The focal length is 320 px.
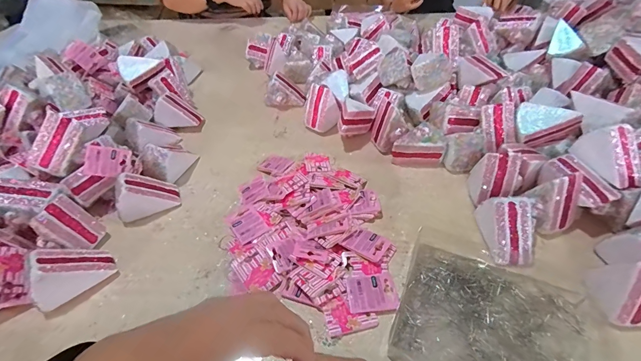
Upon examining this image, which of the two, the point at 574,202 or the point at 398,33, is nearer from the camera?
the point at 574,202

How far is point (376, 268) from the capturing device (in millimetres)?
428

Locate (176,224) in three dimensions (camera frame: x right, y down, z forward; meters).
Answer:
(-0.232, 0.070, 0.512)

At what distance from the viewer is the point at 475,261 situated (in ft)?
1.431

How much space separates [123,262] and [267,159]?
0.284 meters

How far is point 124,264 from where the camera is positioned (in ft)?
1.516

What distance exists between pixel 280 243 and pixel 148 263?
196 millimetres

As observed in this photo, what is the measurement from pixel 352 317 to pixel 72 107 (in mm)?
630

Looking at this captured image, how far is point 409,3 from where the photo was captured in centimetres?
114.3

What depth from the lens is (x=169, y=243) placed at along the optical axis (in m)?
0.486

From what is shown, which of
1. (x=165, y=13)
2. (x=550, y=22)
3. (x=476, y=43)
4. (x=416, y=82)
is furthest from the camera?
(x=165, y=13)

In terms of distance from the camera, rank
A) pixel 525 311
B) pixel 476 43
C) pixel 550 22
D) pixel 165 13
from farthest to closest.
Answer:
pixel 165 13 → pixel 550 22 → pixel 476 43 → pixel 525 311

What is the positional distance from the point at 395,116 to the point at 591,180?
300mm

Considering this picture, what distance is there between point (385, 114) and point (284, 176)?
0.218 meters

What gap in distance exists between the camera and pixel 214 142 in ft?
2.185

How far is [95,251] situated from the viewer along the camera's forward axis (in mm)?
463

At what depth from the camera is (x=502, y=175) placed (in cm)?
47.2

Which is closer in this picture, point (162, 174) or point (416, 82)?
point (162, 174)

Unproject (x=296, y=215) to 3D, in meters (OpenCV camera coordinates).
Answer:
(-0.037, 0.054, 0.491)

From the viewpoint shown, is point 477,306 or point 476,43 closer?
point 477,306

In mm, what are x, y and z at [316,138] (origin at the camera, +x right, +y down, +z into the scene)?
(-7, -86, 656)

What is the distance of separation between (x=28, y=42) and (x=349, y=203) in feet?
3.679

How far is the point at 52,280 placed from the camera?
15.54 inches
